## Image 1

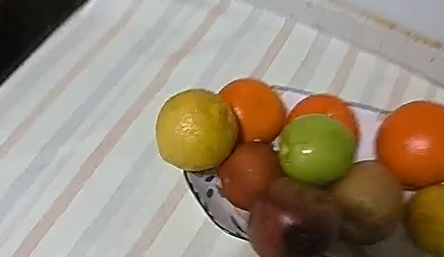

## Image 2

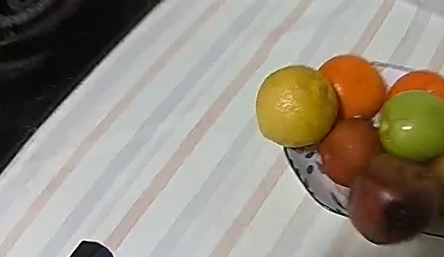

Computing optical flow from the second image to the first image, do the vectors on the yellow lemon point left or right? Left.
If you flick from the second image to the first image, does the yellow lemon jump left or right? Left.
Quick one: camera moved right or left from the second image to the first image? Right.
